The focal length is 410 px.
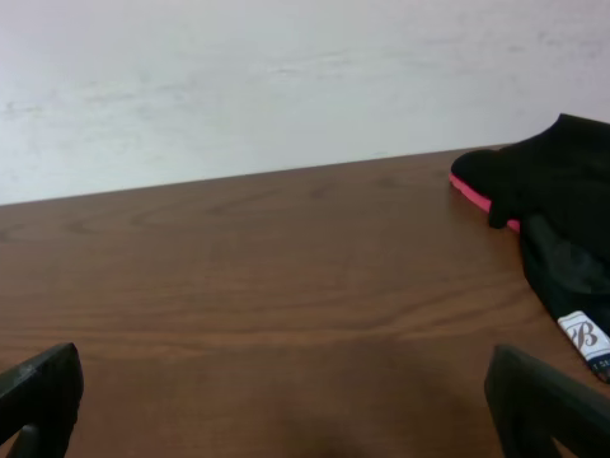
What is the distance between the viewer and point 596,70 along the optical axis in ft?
1.81

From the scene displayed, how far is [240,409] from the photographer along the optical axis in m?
0.28

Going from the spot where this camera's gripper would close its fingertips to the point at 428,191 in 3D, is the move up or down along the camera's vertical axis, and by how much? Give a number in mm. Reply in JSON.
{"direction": "up", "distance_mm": 80}

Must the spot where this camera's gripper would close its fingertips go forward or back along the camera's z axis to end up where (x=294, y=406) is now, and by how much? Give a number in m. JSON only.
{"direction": "forward", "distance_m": 0.182}

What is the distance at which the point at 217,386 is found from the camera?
0.972 feet

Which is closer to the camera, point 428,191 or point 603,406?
point 603,406

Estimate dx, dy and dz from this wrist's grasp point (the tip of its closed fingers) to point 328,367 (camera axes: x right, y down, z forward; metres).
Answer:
(0.022, 0.066, 0.206)

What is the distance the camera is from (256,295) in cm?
37.6

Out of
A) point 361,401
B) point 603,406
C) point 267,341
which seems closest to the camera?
point 603,406

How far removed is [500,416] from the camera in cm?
9.3

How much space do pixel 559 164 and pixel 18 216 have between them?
706mm

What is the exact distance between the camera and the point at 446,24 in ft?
1.69

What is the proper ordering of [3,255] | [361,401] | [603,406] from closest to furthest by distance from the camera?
1. [603,406]
2. [361,401]
3. [3,255]

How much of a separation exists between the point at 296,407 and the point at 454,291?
165 millimetres

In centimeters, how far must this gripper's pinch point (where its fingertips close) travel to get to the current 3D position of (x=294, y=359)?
22.4

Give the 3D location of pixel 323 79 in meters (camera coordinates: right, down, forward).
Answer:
(0.024, -0.197, 0.545)

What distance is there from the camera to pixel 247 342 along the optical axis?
0.33 m

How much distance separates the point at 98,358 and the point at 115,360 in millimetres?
16

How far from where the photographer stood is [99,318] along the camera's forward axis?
37.2 centimetres

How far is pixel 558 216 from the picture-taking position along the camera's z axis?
36.7cm

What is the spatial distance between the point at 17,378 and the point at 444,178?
51.8cm

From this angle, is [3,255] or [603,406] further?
[3,255]

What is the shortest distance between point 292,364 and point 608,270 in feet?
0.82

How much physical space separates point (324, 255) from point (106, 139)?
38.2 centimetres

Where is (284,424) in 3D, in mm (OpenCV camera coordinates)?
(-14, 126, 265)

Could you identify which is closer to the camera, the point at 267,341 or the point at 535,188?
the point at 267,341

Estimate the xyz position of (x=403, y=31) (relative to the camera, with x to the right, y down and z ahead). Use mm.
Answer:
(122, -247, 518)
